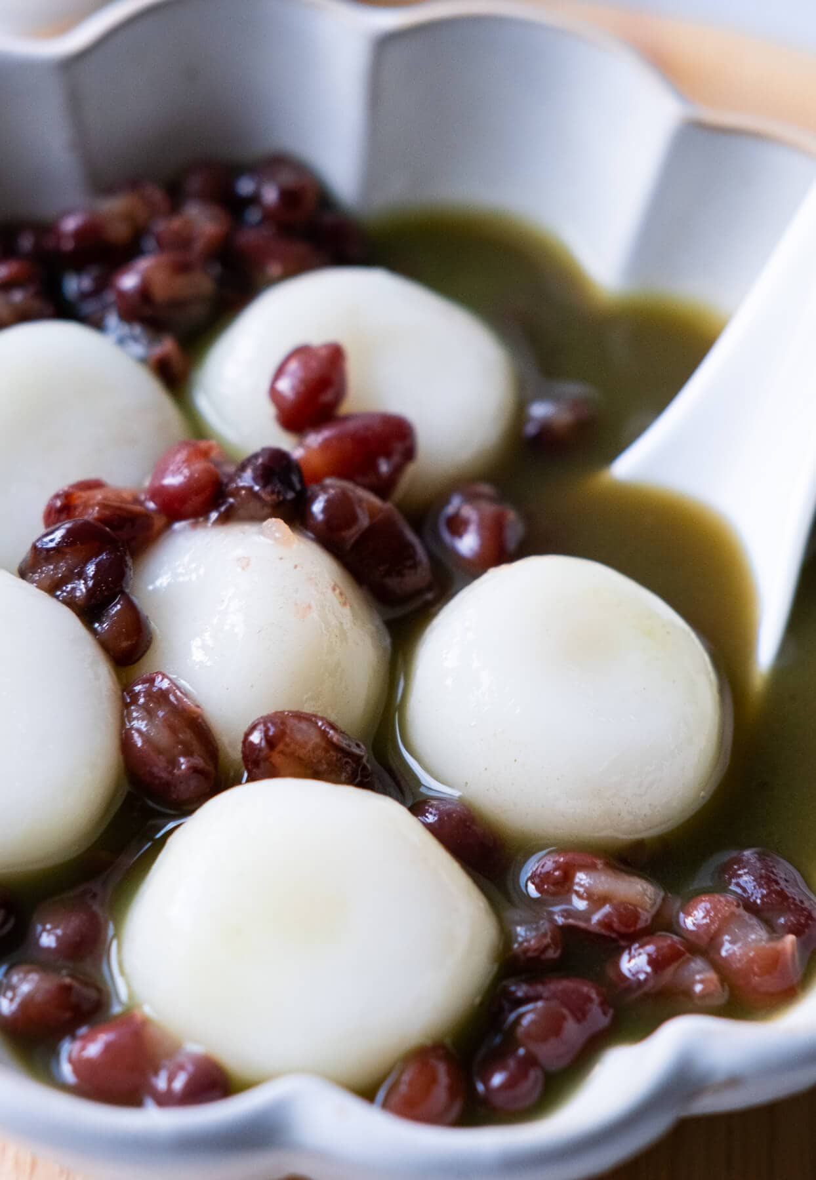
The width across the round mochi dumpling at (307, 935) works out to 0.03 meters.
The overall length of the red bean at (593, 893) works out to 0.01 meters.
The estimated depth of the red bean at (593, 893) from the camera is 0.16 meters.
